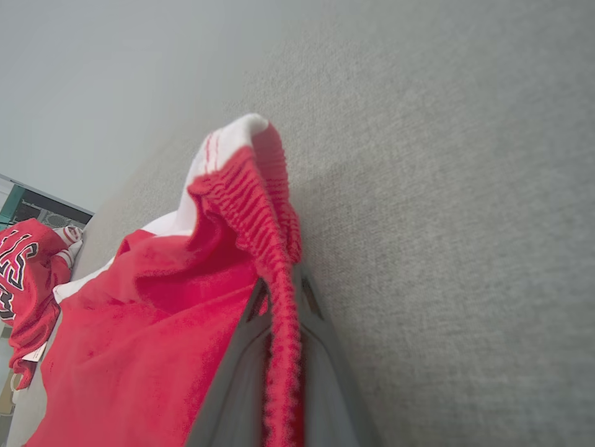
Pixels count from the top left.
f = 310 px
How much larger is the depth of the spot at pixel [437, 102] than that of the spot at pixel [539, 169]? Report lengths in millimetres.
30
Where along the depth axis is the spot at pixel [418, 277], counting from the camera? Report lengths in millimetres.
91
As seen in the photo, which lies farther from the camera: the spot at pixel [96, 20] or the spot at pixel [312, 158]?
spot at pixel [96, 20]
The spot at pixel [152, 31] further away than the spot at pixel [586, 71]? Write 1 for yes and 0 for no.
1
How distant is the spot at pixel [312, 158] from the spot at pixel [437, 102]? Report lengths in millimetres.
54
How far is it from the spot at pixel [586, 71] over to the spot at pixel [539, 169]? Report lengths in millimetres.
31
